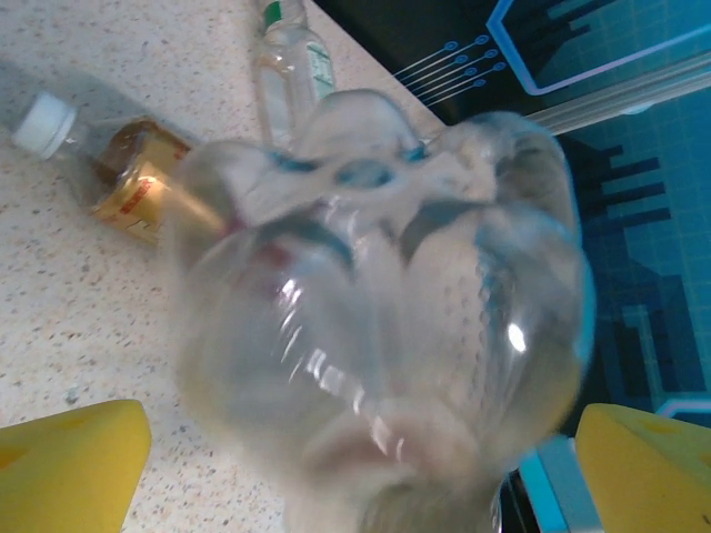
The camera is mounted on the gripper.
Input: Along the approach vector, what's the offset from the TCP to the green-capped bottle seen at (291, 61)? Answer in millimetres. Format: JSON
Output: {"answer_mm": 350}
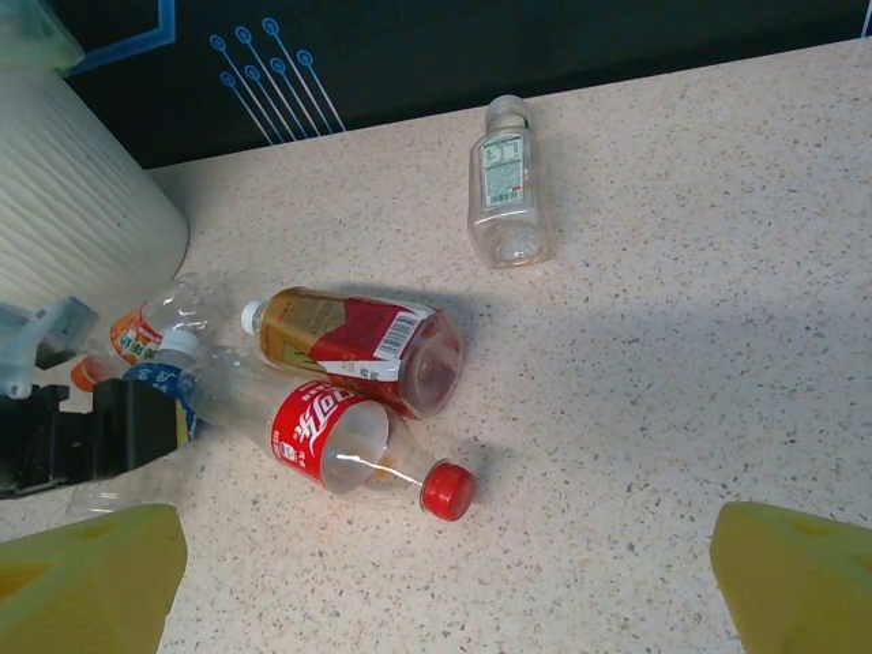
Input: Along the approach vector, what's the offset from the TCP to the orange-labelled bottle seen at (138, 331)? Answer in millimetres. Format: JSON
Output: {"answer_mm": 341}
